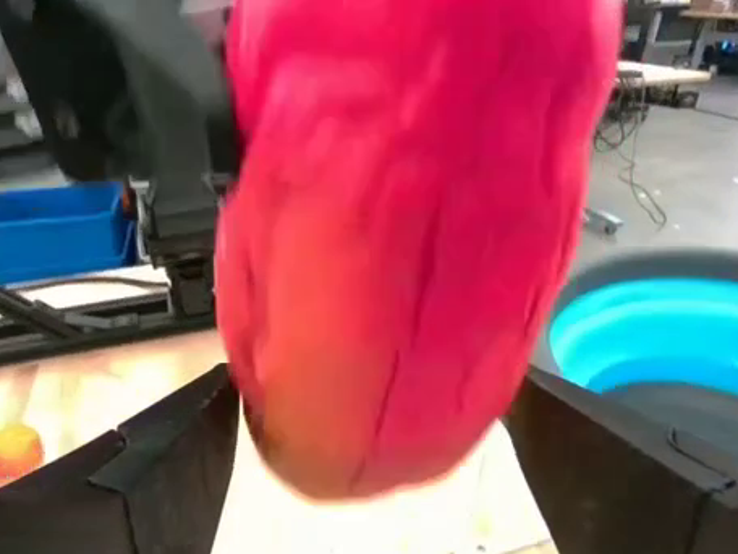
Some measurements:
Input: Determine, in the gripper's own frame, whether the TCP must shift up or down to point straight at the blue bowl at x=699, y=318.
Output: down
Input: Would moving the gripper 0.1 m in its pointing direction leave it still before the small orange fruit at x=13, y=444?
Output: yep
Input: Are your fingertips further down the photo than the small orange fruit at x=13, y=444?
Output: nope
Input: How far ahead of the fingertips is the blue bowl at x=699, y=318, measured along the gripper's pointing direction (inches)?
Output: 6.2 in
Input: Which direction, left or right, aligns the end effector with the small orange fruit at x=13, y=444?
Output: left
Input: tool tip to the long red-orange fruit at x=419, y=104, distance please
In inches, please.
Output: 2.5 in
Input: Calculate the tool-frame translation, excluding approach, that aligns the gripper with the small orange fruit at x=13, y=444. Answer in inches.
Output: 10.3 in to the left and 8.3 in down
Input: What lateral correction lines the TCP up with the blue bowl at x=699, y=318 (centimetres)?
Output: 19.0 cm to the right
